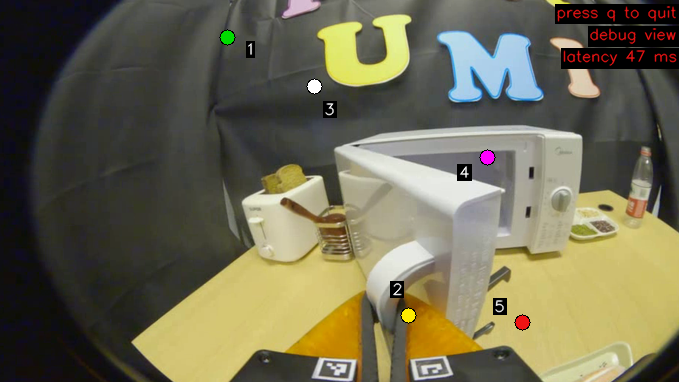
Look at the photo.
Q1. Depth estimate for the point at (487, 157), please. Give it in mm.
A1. About 430 millimetres

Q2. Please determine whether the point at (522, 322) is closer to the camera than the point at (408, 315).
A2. Nope

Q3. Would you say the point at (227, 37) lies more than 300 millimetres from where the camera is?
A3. Yep

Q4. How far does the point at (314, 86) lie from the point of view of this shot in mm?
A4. About 773 millimetres

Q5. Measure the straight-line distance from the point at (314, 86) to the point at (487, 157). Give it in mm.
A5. About 638 millimetres

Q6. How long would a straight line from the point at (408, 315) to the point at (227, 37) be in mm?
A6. About 1294 millimetres

